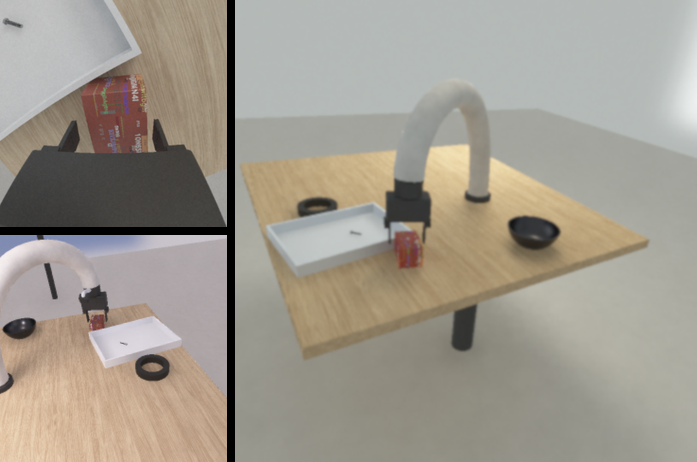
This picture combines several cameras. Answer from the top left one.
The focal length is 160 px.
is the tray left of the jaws Yes
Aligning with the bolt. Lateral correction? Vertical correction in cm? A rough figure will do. left: 12; up: 12
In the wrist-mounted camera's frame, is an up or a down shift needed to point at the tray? up
